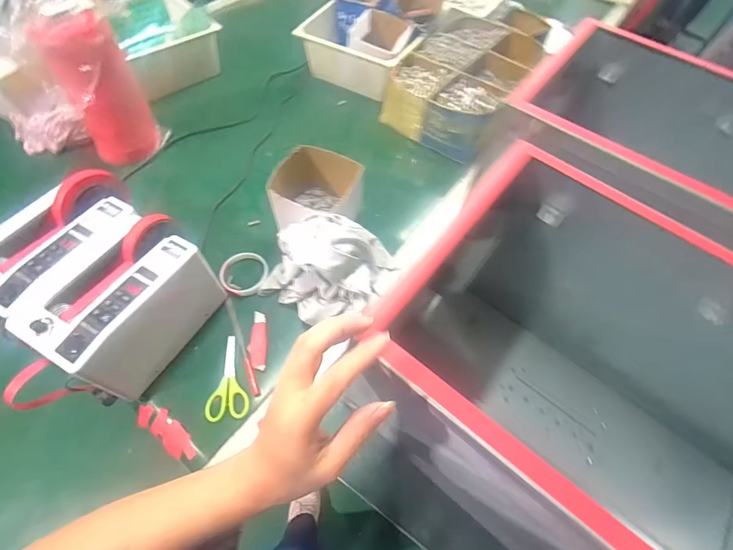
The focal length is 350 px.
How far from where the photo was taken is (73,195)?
1.681ft

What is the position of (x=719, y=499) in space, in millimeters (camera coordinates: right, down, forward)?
(483, 308, 473)

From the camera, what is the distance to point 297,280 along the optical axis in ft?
1.971

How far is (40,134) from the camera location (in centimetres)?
76.0

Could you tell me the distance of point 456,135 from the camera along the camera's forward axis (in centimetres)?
77.5

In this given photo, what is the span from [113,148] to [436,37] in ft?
2.612

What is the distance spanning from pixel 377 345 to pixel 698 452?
22.81 inches

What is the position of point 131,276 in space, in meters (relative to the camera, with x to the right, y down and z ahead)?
(-0.318, 0.002, 0.468)

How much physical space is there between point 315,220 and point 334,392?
38.6 cm

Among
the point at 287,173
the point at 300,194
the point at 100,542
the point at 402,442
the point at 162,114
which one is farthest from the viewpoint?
the point at 162,114

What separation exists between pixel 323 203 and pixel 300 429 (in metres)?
0.547

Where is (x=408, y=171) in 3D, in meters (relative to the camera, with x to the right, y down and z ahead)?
(0.107, -0.261, 0.871)

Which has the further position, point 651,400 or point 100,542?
point 651,400

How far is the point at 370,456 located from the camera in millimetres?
496

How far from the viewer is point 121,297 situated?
0.449 m

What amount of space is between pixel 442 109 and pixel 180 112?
0.612 m

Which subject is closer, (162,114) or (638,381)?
(638,381)

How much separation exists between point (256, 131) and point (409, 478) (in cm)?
81.6

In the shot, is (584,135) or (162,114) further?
(162,114)

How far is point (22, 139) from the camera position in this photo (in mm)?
774

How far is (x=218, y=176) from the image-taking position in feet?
2.619

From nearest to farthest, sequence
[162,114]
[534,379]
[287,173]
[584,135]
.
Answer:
1. [584,135]
2. [534,379]
3. [287,173]
4. [162,114]

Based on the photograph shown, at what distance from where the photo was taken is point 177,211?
68.7 centimetres
